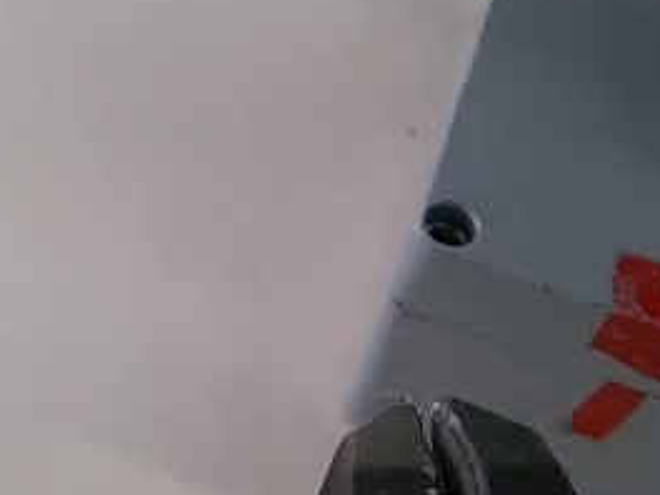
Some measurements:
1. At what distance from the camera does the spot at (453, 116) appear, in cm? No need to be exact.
15 cm.
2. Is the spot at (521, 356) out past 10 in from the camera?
no
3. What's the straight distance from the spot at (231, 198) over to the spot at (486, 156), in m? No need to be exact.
My estimate is 0.07 m.
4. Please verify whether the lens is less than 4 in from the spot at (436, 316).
no
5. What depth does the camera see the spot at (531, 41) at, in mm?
Maybe 161 mm.
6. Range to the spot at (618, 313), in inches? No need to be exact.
About 5 in.
